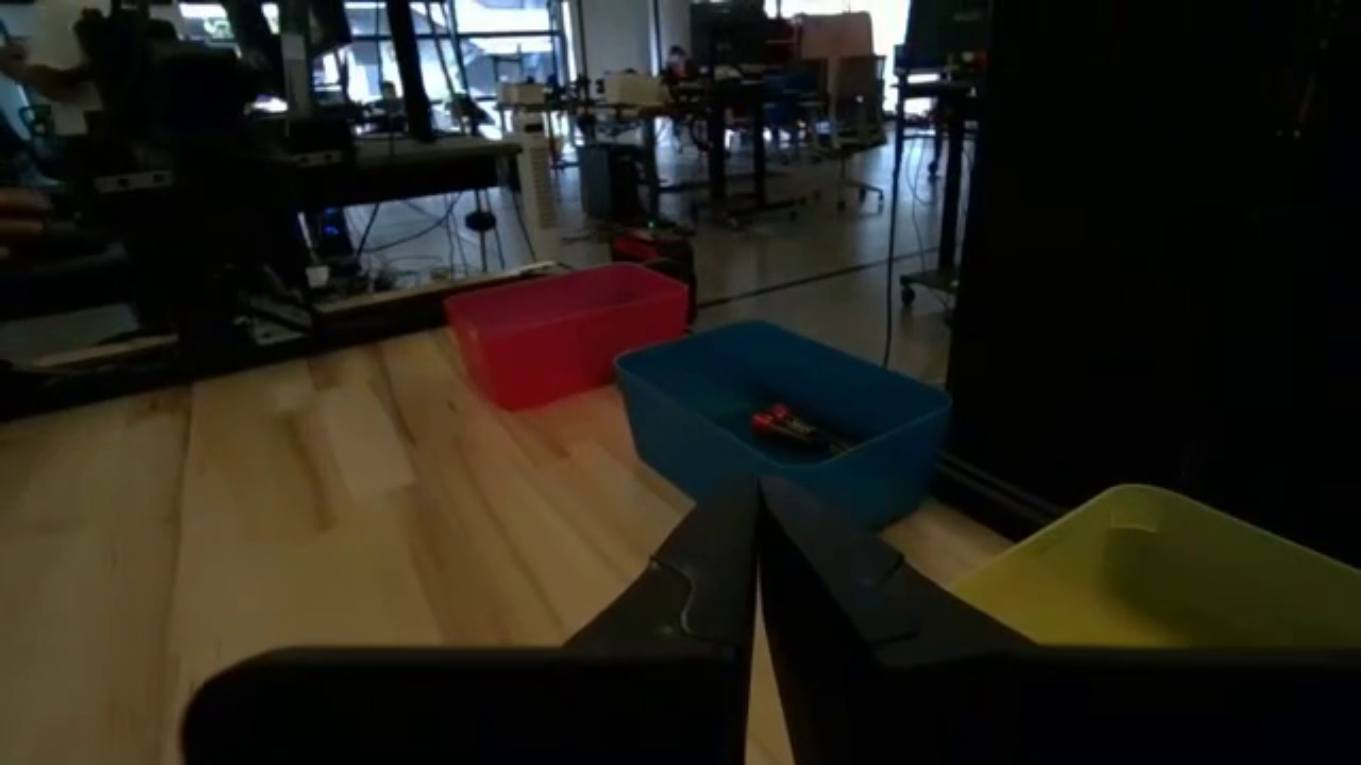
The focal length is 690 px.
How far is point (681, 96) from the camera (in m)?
4.453
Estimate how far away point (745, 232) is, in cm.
441.7
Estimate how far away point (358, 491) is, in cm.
44.3
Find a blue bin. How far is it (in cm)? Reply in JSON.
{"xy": [702, 381], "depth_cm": 49.5}
